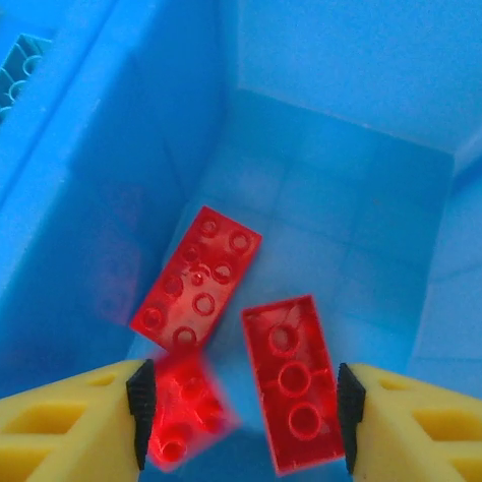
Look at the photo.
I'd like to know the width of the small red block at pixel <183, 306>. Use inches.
1.2 inches
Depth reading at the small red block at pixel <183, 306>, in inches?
6.8 inches
